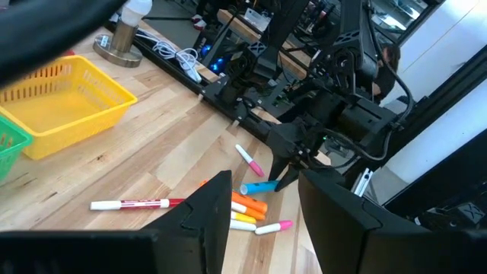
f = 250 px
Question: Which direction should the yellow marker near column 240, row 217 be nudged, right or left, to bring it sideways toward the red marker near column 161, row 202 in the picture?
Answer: left

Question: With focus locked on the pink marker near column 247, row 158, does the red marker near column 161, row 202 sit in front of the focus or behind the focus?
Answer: in front of the focus

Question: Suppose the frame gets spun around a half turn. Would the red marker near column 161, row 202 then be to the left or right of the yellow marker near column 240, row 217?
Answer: right

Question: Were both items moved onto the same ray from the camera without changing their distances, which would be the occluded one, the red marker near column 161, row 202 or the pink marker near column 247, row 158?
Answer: the pink marker

